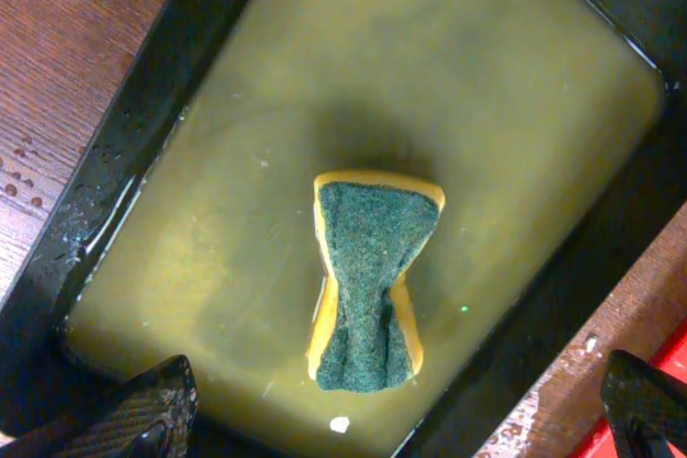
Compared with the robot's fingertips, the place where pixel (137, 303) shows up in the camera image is higher.
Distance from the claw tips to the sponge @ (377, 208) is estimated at 7.9 cm.
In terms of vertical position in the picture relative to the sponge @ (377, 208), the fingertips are further down.
